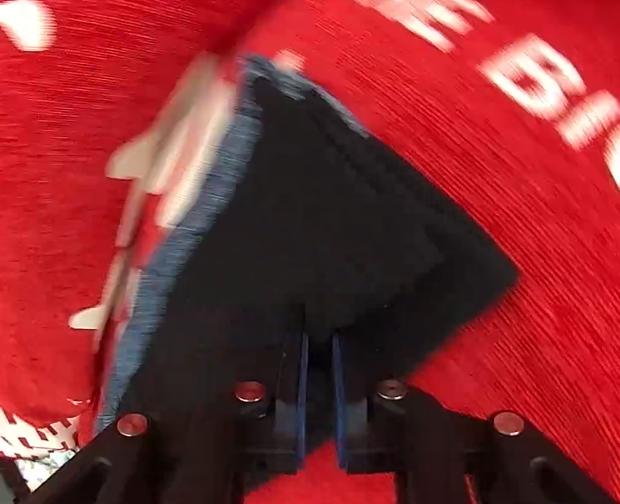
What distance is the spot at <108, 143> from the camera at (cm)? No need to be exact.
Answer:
22
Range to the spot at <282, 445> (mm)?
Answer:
72
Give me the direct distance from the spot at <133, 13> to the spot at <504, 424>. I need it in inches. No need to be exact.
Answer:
9
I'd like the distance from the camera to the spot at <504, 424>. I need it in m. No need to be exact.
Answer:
0.07
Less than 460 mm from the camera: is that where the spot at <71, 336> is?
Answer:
yep
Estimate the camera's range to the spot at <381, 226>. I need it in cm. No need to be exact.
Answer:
13
